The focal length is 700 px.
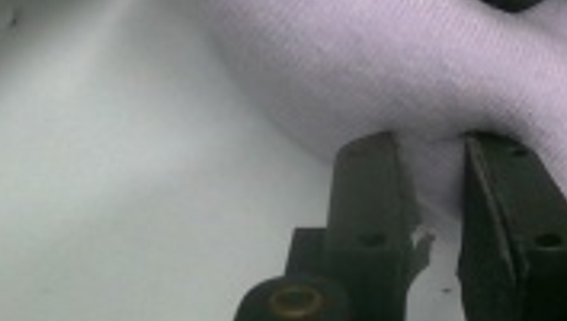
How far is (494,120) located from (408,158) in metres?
0.014

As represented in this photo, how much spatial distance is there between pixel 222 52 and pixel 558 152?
6.2 cm

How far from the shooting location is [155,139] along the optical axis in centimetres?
12.0

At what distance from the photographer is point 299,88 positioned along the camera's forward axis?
3.61 inches

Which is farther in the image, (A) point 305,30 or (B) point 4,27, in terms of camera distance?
(B) point 4,27

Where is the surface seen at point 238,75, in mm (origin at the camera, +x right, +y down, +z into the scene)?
(-7, -14, 119)

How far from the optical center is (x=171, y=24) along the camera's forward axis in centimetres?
12.4

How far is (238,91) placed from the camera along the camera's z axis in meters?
0.123

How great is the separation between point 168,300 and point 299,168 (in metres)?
0.030

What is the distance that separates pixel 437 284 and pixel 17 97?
2.95 inches

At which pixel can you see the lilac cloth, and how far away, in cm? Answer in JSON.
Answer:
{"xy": [392, 4], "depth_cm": 8.9}

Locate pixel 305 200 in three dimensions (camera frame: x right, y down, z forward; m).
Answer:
(0.004, 0.007, 0.120)

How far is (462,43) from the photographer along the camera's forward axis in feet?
0.274

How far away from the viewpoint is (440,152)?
93 millimetres

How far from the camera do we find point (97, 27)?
0.123 m

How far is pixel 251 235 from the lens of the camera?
0.118 metres

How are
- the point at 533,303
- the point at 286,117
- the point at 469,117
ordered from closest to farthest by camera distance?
the point at 533,303 → the point at 469,117 → the point at 286,117

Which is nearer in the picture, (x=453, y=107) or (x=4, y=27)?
(x=453, y=107)
